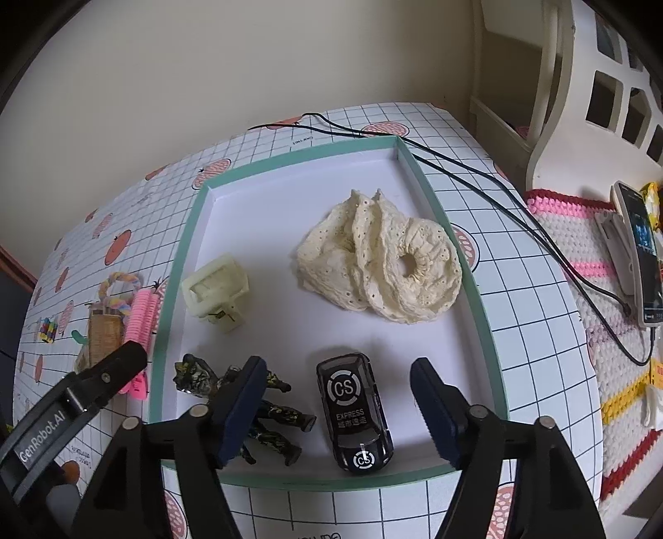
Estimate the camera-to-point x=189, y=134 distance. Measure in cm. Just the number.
38.0
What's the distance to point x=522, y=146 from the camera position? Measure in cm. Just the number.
23.7
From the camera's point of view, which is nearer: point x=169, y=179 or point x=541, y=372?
point x=541, y=372
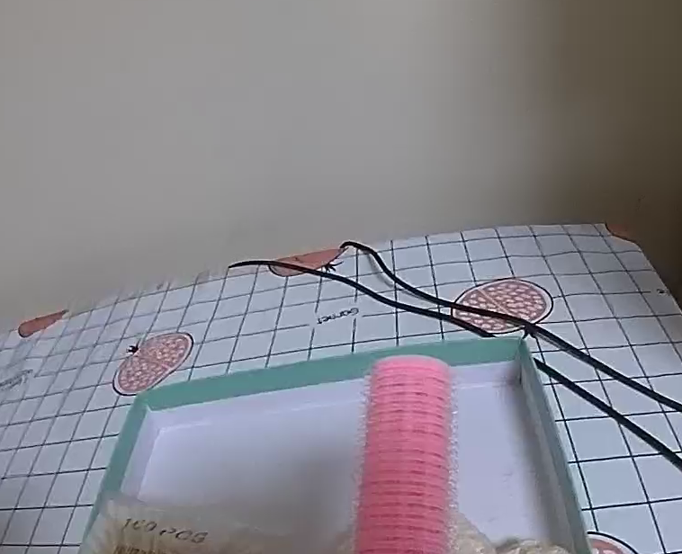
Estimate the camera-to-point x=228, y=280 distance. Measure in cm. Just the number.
48.3
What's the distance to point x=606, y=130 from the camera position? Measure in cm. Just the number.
44.4
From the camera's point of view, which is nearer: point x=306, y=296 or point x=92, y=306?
point x=306, y=296
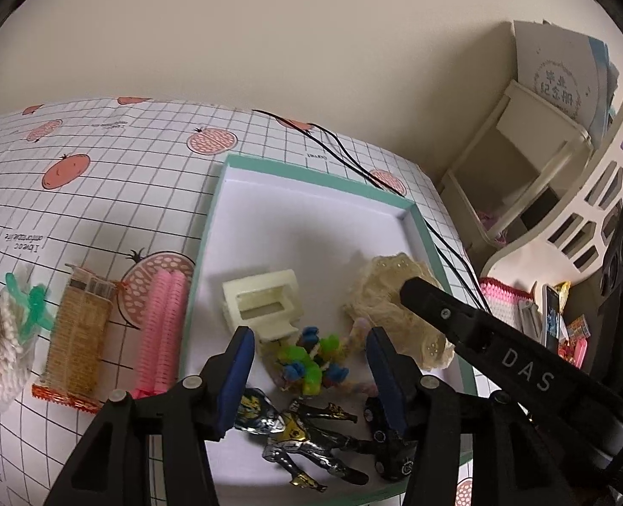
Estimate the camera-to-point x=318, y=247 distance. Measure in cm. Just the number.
24.6
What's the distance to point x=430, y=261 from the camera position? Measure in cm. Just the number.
27.0
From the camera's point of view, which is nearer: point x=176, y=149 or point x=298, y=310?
point x=298, y=310
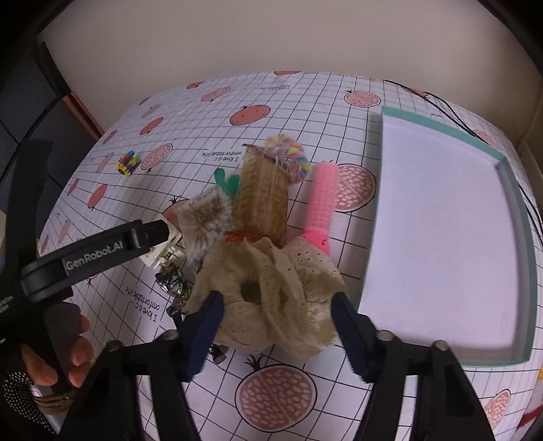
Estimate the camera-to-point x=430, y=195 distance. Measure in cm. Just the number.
17.8
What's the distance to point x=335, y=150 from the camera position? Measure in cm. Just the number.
23.3
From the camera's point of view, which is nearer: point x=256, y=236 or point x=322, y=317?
point x=322, y=317
